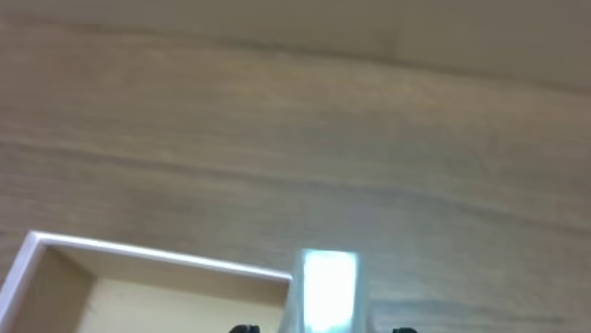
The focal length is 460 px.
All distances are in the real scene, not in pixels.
The spot at pixel (146, 129) and the spot at pixel (342, 149) are 19.6 centimeters apart.
Of the spot at pixel (110, 278) and the spot at pixel (342, 149), the more distant from the viewpoint is the spot at pixel (342, 149).
Relative to the camera, the spot at pixel (276, 227) sits at a depth of 41.2 centimeters.
The distance from the camera to the spot at pixel (146, 129) comes out to 46.6 centimeters.
The spot at pixel (276, 227) lies at a distance from the spot at pixel (110, 278) of about 14.5 centimeters.
